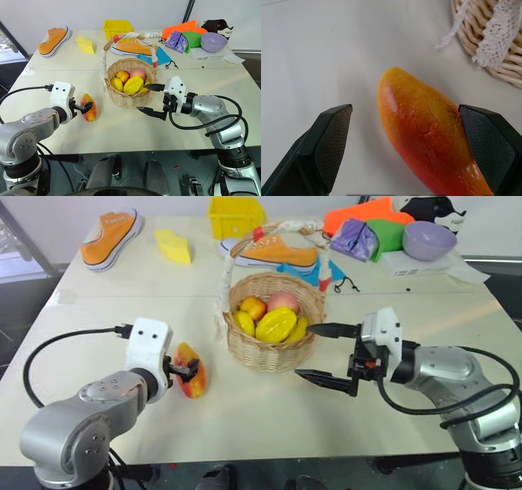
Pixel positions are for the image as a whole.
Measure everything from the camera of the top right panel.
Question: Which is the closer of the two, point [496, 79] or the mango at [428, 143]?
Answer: mango at [428, 143]

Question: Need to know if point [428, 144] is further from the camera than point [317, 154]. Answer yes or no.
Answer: yes

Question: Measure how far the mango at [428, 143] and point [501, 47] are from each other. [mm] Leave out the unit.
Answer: 109

